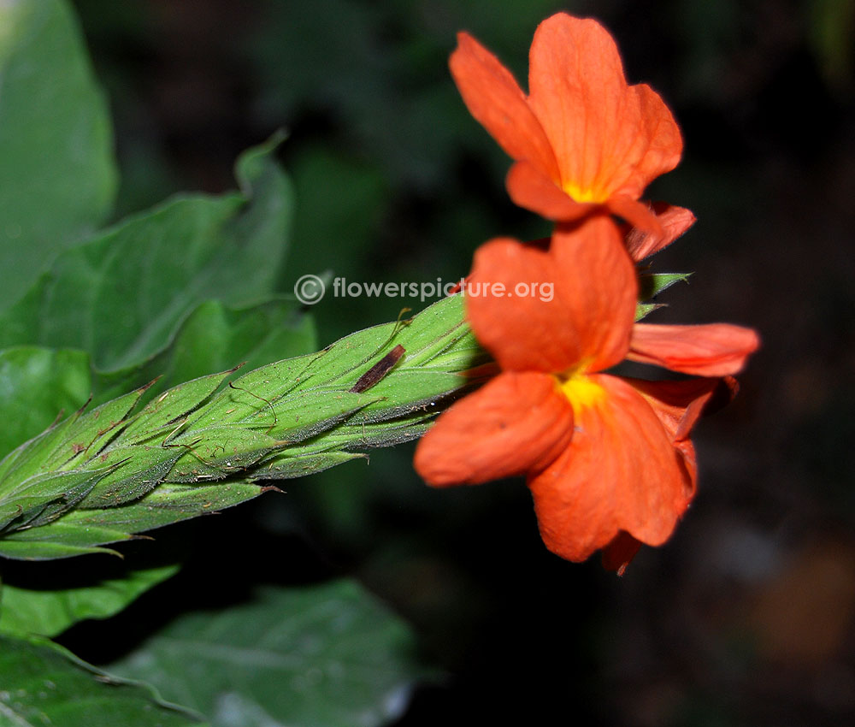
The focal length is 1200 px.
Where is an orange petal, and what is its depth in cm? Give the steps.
Position in the image: (597, 112)
Opposite edges: (545, 20), (639, 196)
Size in the image = sqrt((639 - 545)**2 + (196 - 20)**2) = 200 px
Physical size ~ 2.0 cm
Distance from the camera = focal length * physical size / size in the image = 1200 * 2.0 / 200 = 12.0 cm
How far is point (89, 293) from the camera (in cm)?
15.8
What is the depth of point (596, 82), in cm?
12.0
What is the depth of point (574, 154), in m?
0.121
